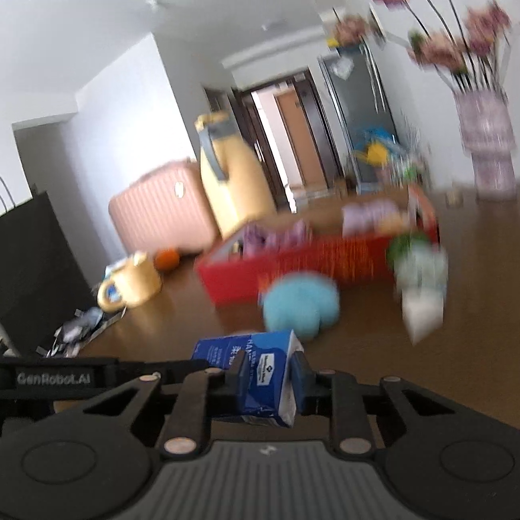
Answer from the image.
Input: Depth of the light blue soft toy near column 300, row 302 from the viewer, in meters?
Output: Looks like 0.306 m.
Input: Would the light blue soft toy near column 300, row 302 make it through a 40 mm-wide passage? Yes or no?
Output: No.
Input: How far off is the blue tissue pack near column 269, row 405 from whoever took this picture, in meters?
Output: Maybe 0.120 m.
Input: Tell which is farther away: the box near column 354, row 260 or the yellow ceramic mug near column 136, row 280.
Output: The farther one is the yellow ceramic mug.
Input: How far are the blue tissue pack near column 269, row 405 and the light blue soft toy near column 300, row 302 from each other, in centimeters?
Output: About 19.2 cm, straight-line.
